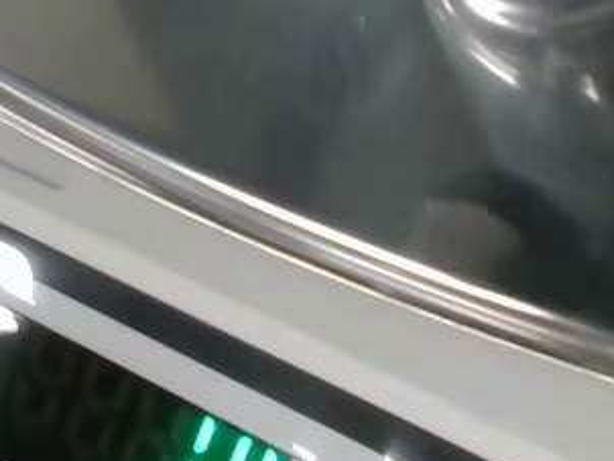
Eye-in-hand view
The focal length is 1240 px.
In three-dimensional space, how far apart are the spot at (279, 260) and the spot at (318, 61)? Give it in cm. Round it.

Just about 3 centimetres.

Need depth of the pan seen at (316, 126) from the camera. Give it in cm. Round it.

Roughly 18 centimetres.

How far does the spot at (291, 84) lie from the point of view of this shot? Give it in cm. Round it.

Somewhere near 19 centimetres.

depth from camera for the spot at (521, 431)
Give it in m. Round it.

It's roughly 0.16 metres from the lens.

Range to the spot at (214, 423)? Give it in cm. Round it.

Around 19 centimetres.

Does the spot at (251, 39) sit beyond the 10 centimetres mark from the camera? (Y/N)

Y

